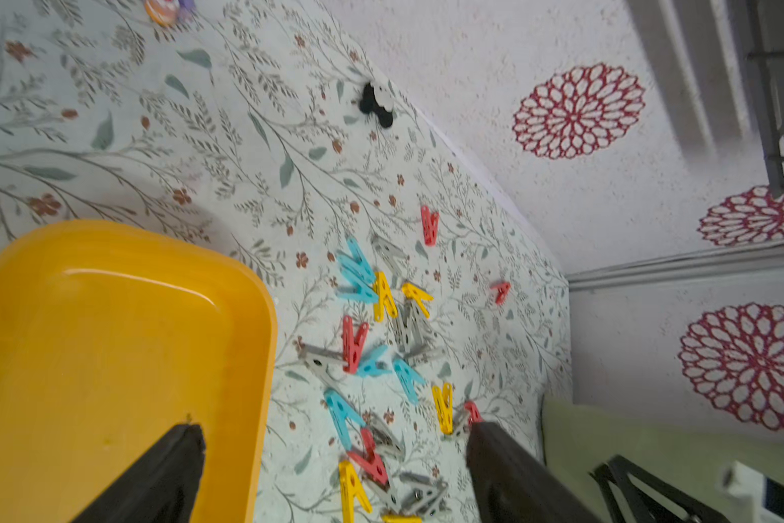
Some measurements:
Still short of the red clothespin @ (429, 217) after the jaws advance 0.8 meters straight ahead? no
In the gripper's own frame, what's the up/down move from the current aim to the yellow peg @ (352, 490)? 0.25 meters down
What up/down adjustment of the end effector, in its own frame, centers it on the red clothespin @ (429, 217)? 0.09 meters down
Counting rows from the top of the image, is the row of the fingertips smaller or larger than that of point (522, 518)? smaller
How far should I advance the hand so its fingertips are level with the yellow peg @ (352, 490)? 0.13 meters
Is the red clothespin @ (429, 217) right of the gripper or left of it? right
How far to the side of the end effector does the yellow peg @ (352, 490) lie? 0.01 meters to the right
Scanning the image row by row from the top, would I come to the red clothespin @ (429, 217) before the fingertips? yes
